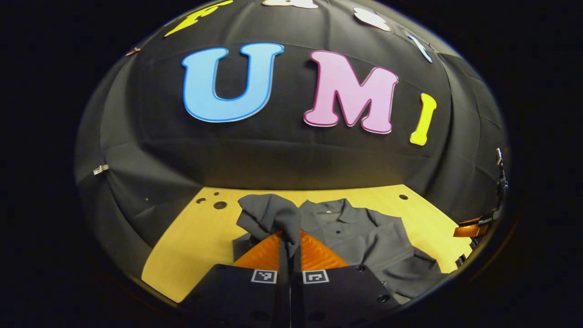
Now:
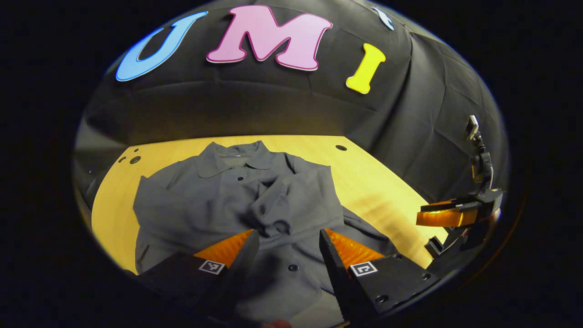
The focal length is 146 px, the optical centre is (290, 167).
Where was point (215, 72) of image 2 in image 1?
[312, 135]
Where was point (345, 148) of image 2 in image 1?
[406, 197]
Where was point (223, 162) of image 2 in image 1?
[321, 218]
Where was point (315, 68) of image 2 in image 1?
[389, 131]
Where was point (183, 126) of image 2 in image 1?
[271, 179]
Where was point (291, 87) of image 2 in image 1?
[370, 149]
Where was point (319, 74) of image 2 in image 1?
[390, 134]
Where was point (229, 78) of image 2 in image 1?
[322, 141]
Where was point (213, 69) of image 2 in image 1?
[310, 131]
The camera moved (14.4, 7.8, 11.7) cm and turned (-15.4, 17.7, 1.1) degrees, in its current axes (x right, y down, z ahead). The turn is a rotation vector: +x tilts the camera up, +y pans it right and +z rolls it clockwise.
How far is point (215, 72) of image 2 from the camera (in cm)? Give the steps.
In image 1: (312, 135)
Lens distortion: too large to triangulate
Depth by eye ~ 30.2 cm
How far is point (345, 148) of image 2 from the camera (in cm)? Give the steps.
In image 1: (406, 197)
Lens distortion: too large to triangulate
Depth by eye ~ 58.9 cm
